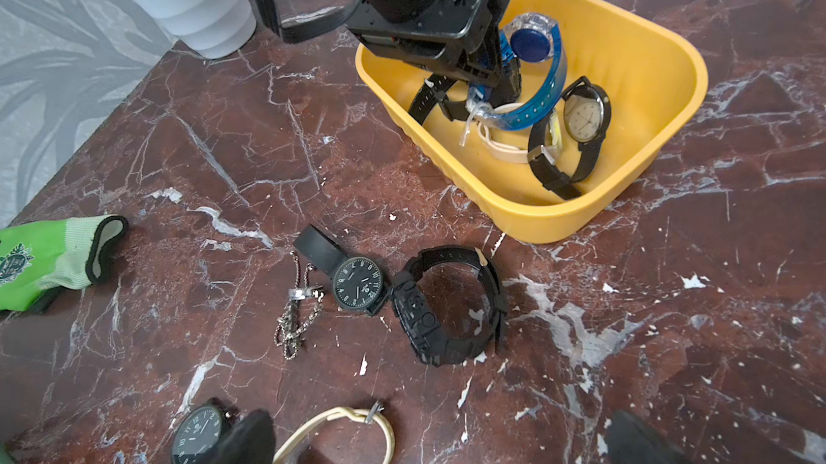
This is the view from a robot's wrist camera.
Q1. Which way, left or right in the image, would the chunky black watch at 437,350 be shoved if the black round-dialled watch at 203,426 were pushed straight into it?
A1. Right.

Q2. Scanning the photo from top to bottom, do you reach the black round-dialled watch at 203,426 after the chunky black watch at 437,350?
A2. Yes.

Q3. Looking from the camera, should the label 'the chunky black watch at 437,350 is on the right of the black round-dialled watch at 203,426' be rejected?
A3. No.

